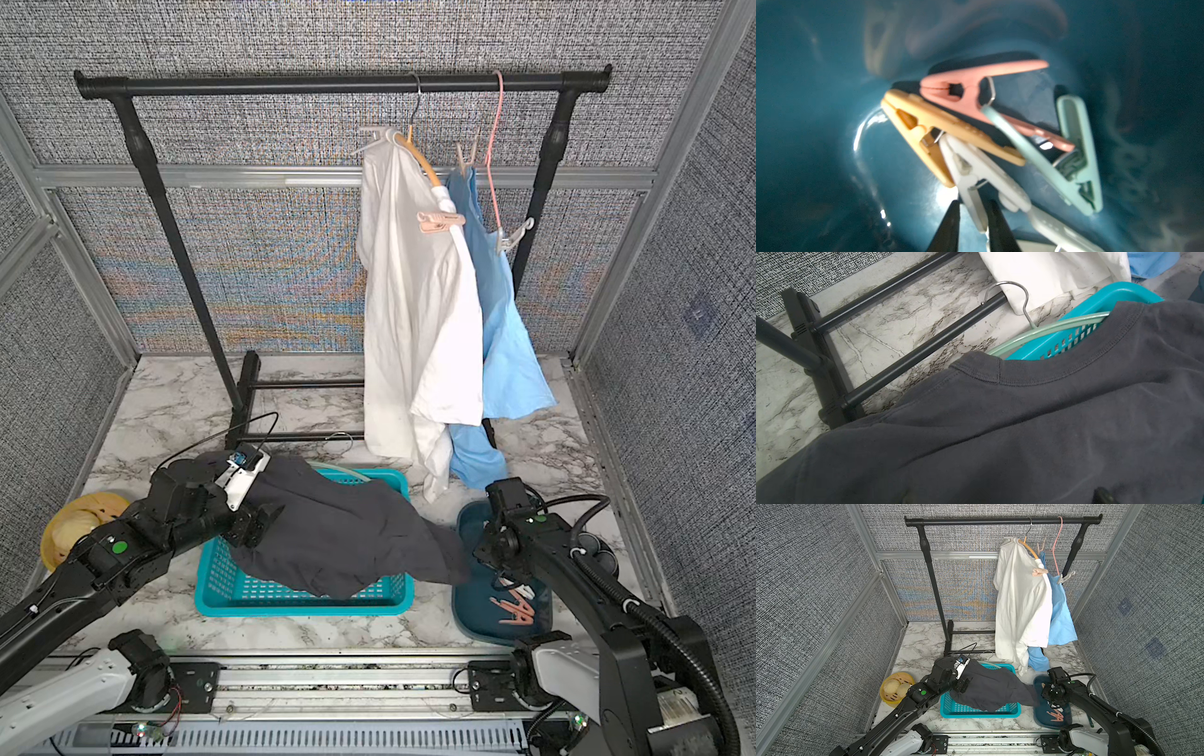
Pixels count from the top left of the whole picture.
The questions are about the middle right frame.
The along-axis distance from the fingertips to the dark t-shirt at column 1049, row 434 works out to 0.065 meters.
Relative to the jaws, the side-to-side position of the dark t-shirt at column 1049, row 434 is 0.040 meters to the right.
